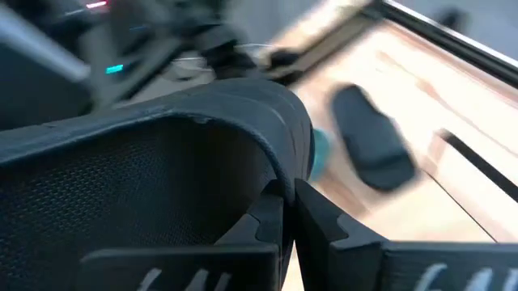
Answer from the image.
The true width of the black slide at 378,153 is nine centimetres.
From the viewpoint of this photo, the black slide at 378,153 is forty-four centimetres away.
